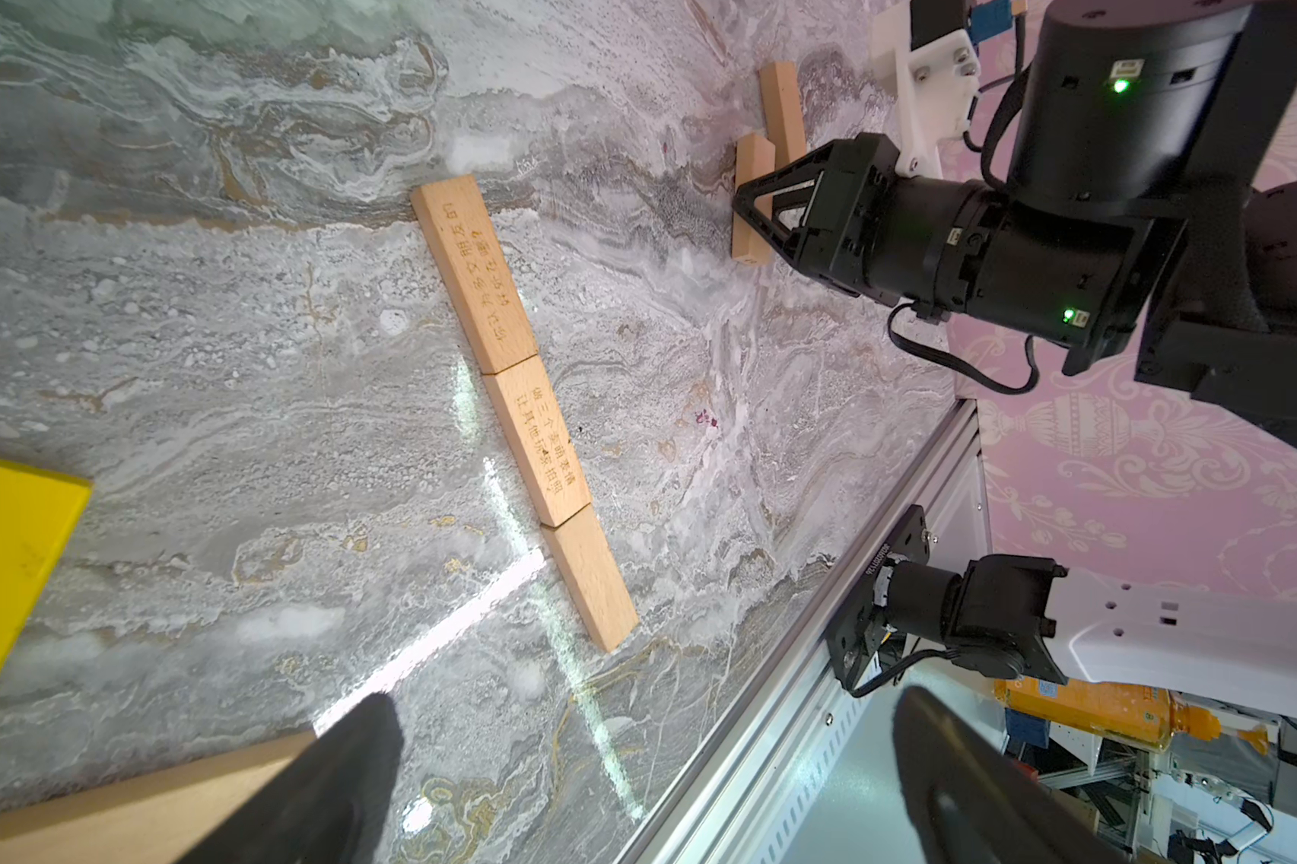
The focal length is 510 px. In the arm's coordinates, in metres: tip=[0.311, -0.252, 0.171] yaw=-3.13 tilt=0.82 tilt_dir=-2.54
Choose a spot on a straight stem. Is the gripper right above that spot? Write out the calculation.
Straight stem: at (523, 417)
Where the gripper would land: (396, 538)
Error right in the picture ≈ 0.052 m
Error up in the picture ≈ 0.046 m
Picture right, in the arm's axes = (cos(yaw), sin(yaw)) = (cos(-3.13), sin(-3.13)) = (-1.000, -0.012)
Picture up, in the arm's axes = (-sin(yaw), cos(yaw)) = (0.012, -1.000)
Move = error right × picture right + error up × picture up = 0.052 × (-1.000, -0.012) + 0.046 × (0.012, -1.000) = (-0.051, -0.047) m
Target = tip + move = (0.311, -0.252) + (-0.051, -0.047) = (0.260, -0.299) m
Distance to move = √((-0.051)² + (-0.047)²) = 0.069 m
Lined up (within 0.02 m)? 0.069 ≥ 0.02, so no
